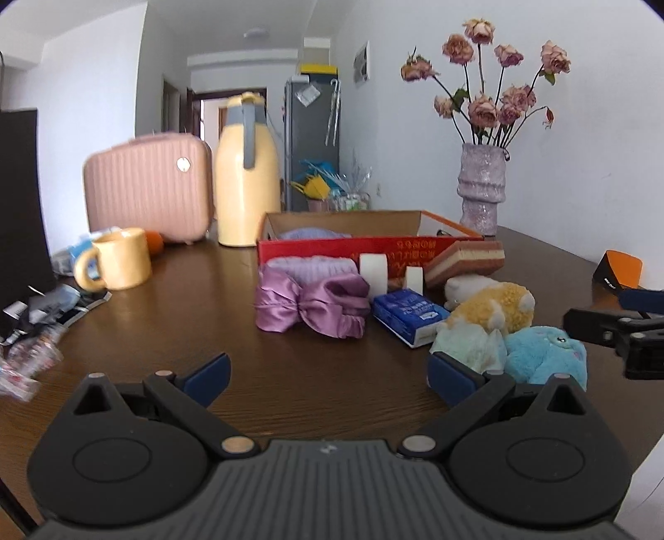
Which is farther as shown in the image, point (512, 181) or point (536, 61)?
point (512, 181)

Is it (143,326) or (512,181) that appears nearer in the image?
(143,326)

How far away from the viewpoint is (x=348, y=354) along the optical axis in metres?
0.28

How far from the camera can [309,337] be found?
30.6 cm

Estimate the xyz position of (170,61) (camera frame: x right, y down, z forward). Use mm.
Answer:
(-1969, -2663, 2764)

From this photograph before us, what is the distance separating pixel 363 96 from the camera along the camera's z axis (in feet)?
7.23

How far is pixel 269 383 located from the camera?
0.24 meters

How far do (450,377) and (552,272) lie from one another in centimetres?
54.6

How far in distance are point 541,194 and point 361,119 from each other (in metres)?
1.92

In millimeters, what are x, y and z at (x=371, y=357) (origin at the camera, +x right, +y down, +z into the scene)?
(37, 73, 275)

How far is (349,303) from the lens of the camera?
0.30m

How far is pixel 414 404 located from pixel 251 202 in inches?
19.44

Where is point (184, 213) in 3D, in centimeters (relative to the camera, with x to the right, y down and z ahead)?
(-31.1, -13.6, 60.3)

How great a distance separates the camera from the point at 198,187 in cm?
59.3

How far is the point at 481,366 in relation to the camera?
196 millimetres

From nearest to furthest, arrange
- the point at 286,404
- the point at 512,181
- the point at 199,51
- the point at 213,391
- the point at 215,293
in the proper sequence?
the point at 213,391 < the point at 286,404 < the point at 215,293 < the point at 512,181 < the point at 199,51

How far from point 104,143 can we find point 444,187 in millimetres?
2859

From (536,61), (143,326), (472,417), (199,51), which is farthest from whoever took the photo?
(199,51)

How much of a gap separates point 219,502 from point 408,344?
0.872 feet

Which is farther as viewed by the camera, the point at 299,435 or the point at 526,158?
the point at 526,158

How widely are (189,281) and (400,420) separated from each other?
371 millimetres

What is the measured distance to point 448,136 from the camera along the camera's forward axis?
1.23m

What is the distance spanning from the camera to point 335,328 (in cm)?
29.2
